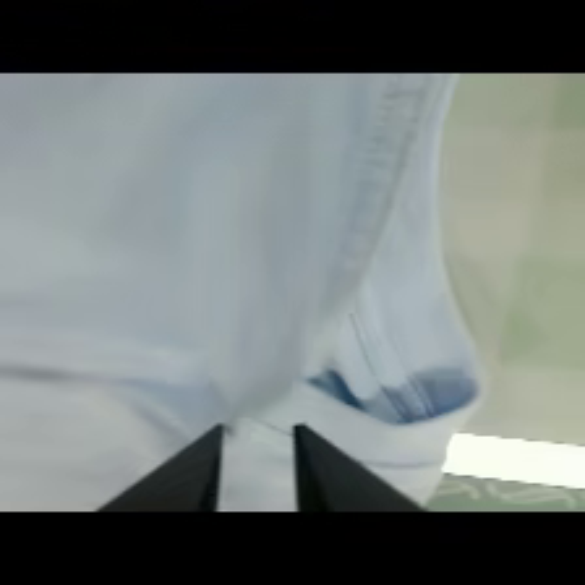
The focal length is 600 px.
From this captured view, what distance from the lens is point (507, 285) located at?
0.658 feet

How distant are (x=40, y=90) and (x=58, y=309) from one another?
7.8 cm

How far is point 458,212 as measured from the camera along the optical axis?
193 millimetres

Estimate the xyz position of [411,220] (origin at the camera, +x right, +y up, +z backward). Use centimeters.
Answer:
(5.1, 3.4, -19.6)

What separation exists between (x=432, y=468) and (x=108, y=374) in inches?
5.24

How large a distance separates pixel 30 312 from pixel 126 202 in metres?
0.061

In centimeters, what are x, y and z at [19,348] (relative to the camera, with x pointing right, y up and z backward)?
(-9.4, -0.9, -24.0)

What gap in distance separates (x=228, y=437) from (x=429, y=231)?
115 millimetres

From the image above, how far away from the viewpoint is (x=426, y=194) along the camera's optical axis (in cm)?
19.1

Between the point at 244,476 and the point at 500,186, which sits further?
the point at 244,476

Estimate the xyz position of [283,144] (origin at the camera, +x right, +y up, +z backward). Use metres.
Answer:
(0.009, 0.058, -0.191)

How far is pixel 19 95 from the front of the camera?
0.197m

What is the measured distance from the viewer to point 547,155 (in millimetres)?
182

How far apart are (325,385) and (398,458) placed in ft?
0.139

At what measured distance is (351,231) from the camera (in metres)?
0.202

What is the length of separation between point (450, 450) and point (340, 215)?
0.102m

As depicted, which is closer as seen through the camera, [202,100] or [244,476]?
[202,100]

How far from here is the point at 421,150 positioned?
184 mm

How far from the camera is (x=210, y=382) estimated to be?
0.773 ft

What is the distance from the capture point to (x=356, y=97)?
18.3 cm
